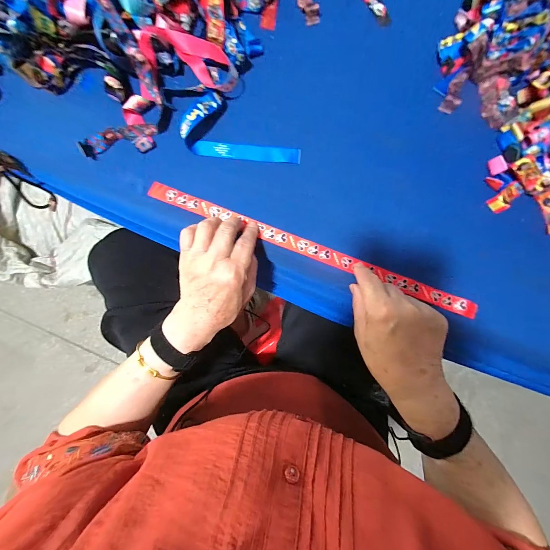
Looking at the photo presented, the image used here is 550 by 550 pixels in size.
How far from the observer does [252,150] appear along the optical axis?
367 mm

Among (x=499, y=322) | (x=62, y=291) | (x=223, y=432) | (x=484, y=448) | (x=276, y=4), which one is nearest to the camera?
(x=223, y=432)

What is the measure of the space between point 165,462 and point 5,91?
50.9cm

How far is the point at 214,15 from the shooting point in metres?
0.325

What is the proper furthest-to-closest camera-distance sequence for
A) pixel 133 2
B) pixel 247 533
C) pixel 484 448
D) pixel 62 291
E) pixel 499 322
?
pixel 62 291, pixel 499 322, pixel 133 2, pixel 484 448, pixel 247 533

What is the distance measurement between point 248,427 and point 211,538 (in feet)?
0.256

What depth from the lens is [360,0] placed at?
0.373 m

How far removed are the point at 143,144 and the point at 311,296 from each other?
0.311 m

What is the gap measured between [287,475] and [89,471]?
0.164 m

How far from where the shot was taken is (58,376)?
3.602ft

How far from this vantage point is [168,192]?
0.350m

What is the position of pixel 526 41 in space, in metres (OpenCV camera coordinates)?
(0.314, -0.292, 0.330)

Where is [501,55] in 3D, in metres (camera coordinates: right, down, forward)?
(0.297, -0.287, 0.346)

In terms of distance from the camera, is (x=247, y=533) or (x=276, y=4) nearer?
(x=247, y=533)

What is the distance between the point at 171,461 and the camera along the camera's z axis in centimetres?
21.5

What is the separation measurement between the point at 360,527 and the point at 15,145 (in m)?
0.597

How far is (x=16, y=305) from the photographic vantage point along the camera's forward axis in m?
1.049

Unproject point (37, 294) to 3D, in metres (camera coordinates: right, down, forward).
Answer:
(-0.939, 0.077, 1.042)

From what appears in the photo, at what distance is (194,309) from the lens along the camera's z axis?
0.303m

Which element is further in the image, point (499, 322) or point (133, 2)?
point (499, 322)

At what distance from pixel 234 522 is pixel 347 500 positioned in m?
0.088

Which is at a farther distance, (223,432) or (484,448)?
(484,448)

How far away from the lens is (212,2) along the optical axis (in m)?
0.320
